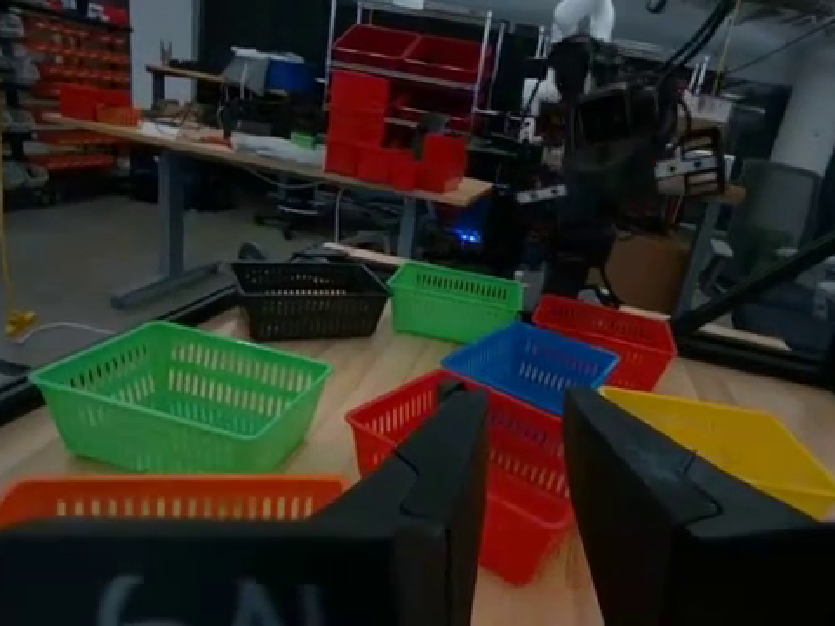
- Turning the camera which way, right or left, would succeed in moving the yellow basket seen at (740, 437) toward the centre of the frame?
1: right 2: left
- 1
- When the yellow basket seen at (740, 437) is dragged toward the photo's centre, which side of it leads, right or left?
1: right 2: left
- 2
